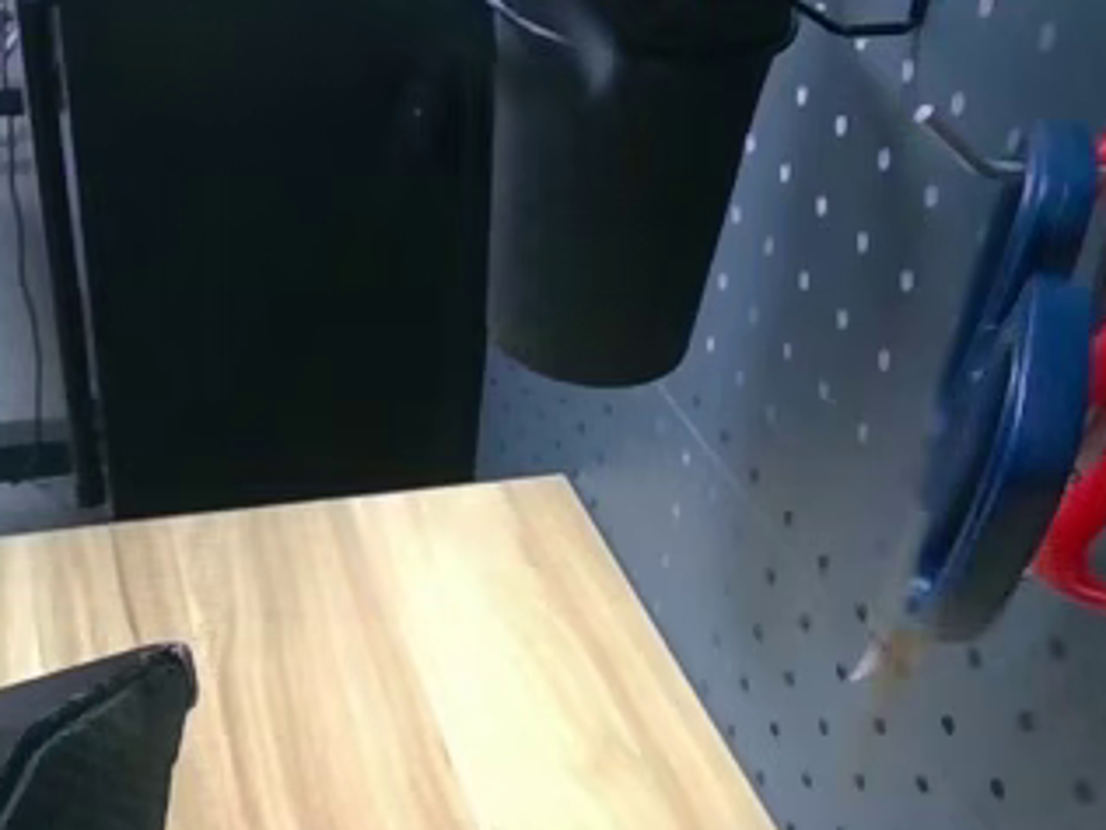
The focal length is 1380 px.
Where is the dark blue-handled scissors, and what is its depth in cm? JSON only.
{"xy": [1020, 365], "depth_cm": 20.3}
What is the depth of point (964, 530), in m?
0.218
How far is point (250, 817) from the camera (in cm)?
46.5
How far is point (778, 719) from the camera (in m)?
0.469
